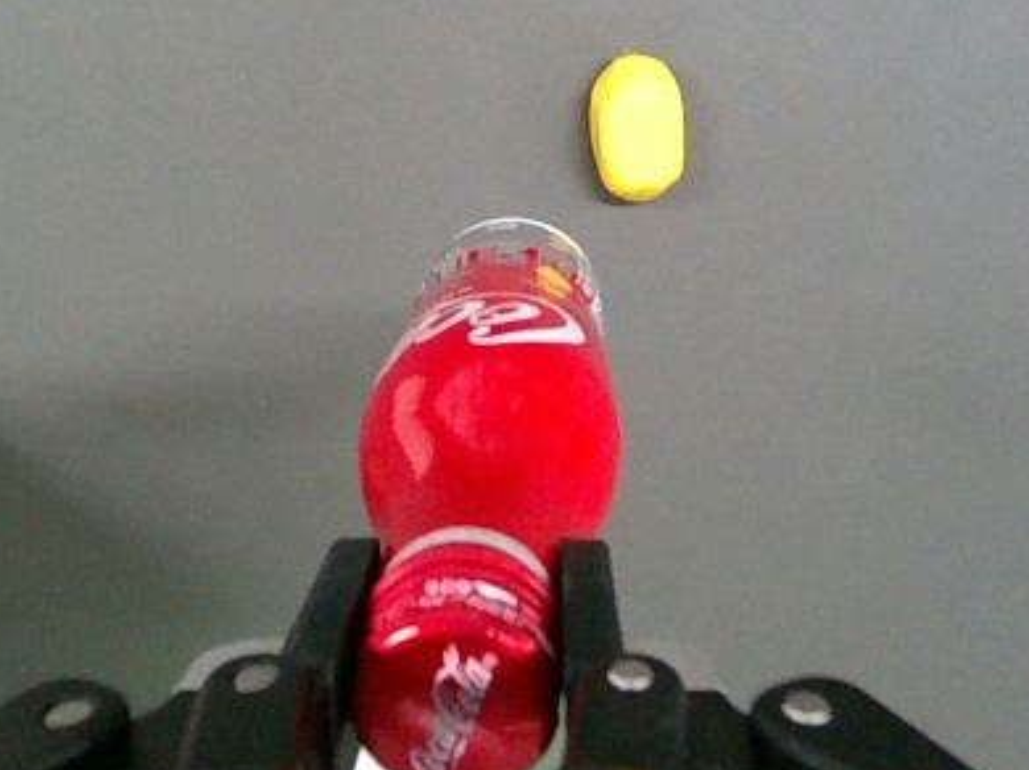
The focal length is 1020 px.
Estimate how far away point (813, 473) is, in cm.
64.4
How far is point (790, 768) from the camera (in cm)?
9.7
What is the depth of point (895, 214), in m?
0.610
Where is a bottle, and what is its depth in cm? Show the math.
Pixel: (492, 439)
Edges: (361, 489), (602, 519)
Span in the image = sqrt((602 - 361)^2 + (519 - 489)^2) = 243 px
True span ≈ 4.3 cm
Distance from the camera = focal length * true span / span in the image = 1020 * 4.3 / 243 = 18.0 cm
